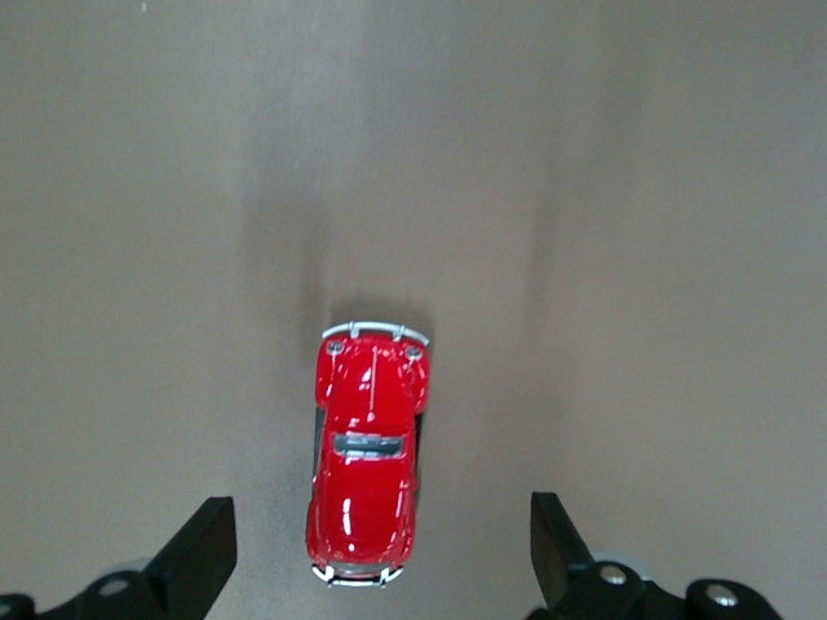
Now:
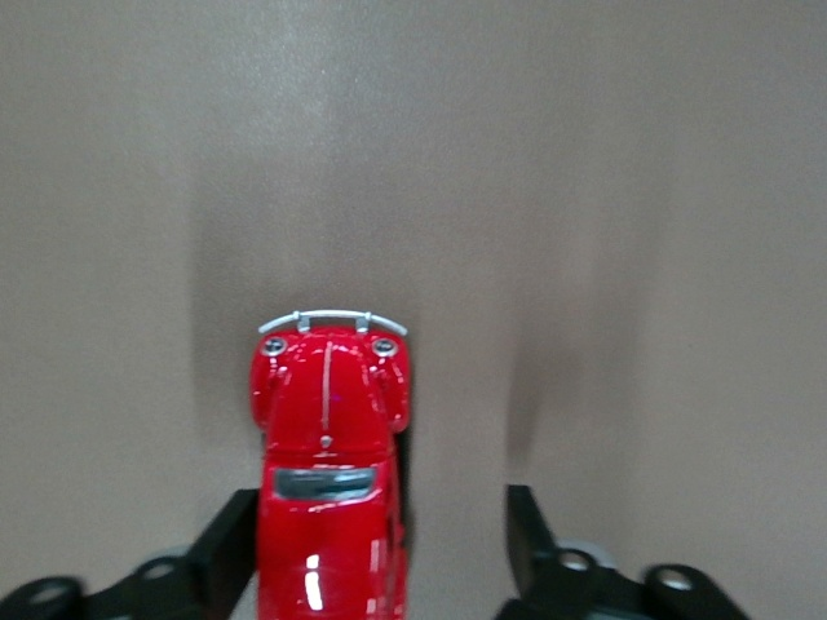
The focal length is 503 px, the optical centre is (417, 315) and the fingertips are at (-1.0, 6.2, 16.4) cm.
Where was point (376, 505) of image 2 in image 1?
[403, 464]
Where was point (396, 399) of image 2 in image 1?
[419, 390]
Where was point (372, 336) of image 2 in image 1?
[404, 343]
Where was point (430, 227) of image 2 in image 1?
[448, 244]
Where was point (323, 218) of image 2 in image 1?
[358, 234]
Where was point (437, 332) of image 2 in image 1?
[453, 332]
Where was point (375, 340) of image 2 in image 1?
[407, 347]
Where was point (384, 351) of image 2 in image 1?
[413, 356]
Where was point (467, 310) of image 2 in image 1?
[476, 314]
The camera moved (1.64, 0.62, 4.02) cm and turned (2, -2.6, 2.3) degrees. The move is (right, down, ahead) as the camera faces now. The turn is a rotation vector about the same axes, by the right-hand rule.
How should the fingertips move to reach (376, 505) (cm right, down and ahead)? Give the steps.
In image 1: (403, 464)
Lens distortion: small
With the camera's turn undone = (403, 464) rotated by (-2, 2.6, -2.3) degrees = (432, 483)
Disparity in x = 432 - 376 = 56 px
Pixels from centre = 432 - 417 = 15 px
Depth = (focal length * move right - pixels from centre * move ahead) / disparity = (503 * 1.64 - 15 * 4.02) / 56 = (824.92 - 60.3) / 56 = 764.62 / 56 = 13.7 cm
Right of the camera = (x - centre x) * depth / focal length = (376 - 417) * 13.7 / 503 = -1.1 cm
Down from the camera = (y - centre y) * depth / focal length = (505 - 315) * 13.7 / 503 = 5.2 cm
From the fingertips = (right, down, depth) - fingertips = (-1.1, 5.2, 13.7) - (-1.0, 6.2, 16.4) = (-0.1, -1.0, -2.7) cm
Between the fingers? maybe
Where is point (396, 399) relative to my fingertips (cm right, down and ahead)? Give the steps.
In image 1: (419, 390)
Lens distortion: small
With the camera's turn undone = (419, 390) rotated by (-2, 2.6, -2.3) degrees = (445, 408)
Disparity in x = 445 - 396 = 49 px
Pixels from centre = 445 - 417 = 28 px
Depth = (focal length * move right - pixels from centre * move ahead) / disparity = (503 * 1.64 - 28 * 4.02) / 49 = (824.92 - 112.56) / 49 = 712.36 / 49 = 14.5 cm
Right of the camera = (x - centre x) * depth / focal length = (396 - 417) * 14.5 / 503 = -0.6 cm
Down from the camera = (y - centre y) * depth / focal length = (399 - 315) * 14.5 / 503 = 2.4 cm
From the fingertips = (right, down, depth) - fingertips = (-0.6, 2.4, 14.5) - (-1.0, 6.2, 16.4) = (0.4, -3.8, -1.9) cm
Between the fingers? no
